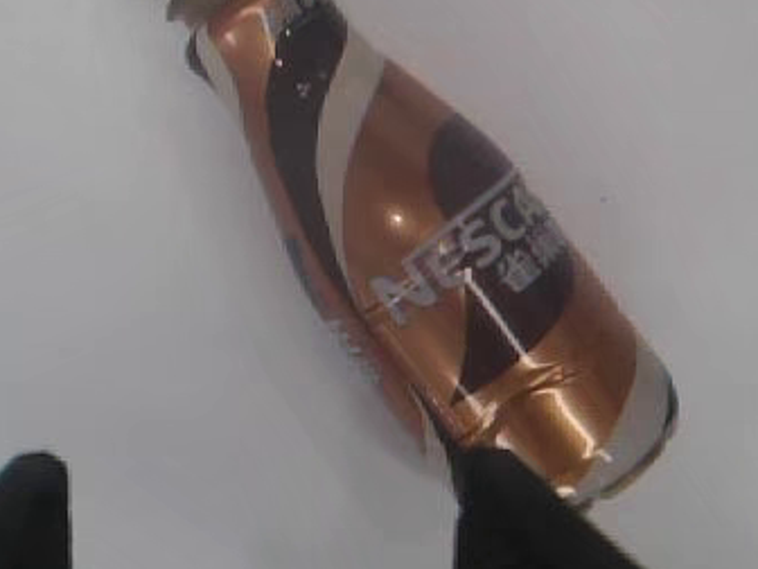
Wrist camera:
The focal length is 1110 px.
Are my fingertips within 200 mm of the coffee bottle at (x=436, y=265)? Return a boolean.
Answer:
true
